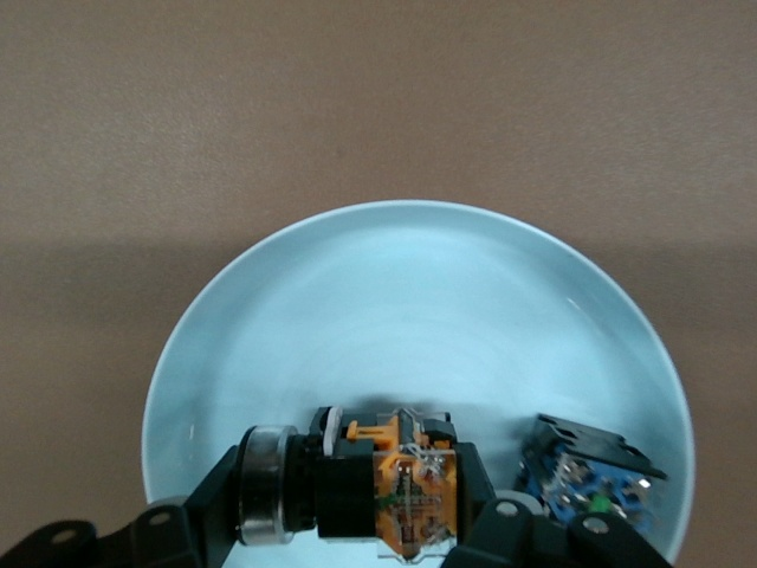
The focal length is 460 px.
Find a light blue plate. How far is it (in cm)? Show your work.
Location: (385, 304)
Endpoints: (170, 337), (684, 395)
Apparent size = √((684 − 170)² + (395 − 337)²) = 517 px
True size ≈ 16.4 cm
Distance from the camera = focal length × true size / apparent size = 460 × 16.4 / 517 = 14.6 cm
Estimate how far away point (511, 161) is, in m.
0.151
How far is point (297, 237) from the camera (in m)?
0.146
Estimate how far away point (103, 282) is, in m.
0.167
